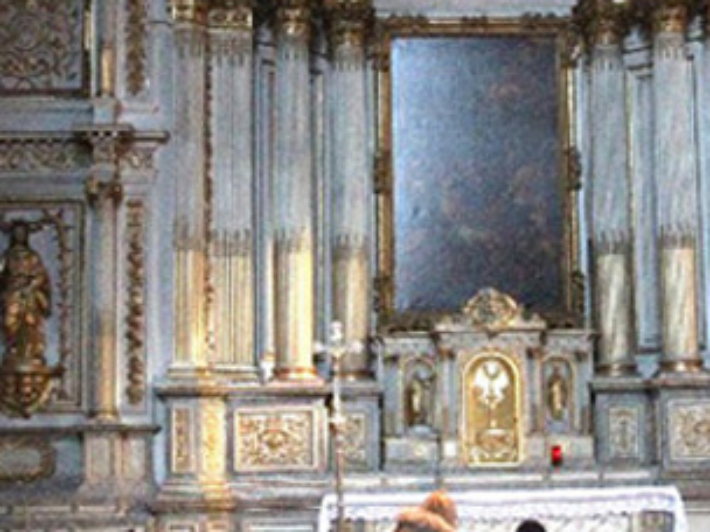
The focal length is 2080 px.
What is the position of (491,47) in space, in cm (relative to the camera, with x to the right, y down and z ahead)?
(117, -187, 1778)

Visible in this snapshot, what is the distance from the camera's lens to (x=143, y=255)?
1683 centimetres

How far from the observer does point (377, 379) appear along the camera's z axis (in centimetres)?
1724

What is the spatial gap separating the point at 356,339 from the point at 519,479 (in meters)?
1.80

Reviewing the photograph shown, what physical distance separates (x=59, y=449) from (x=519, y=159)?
177 inches

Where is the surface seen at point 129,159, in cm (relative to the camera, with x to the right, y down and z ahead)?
(-181, -86, 1687)

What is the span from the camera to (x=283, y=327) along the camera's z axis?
17.0 meters

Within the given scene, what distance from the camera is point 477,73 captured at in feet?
58.2

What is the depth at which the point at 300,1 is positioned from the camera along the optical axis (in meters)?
17.1

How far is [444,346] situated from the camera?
17.0m

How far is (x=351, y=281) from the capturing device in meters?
17.3

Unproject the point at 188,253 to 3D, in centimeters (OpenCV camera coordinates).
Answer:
(-133, -11, 1679)

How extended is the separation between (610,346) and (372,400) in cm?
203

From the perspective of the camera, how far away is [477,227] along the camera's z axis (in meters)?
17.5

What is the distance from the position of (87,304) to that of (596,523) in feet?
14.6

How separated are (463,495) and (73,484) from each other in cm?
315

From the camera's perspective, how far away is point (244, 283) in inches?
667

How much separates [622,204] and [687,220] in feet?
2.10
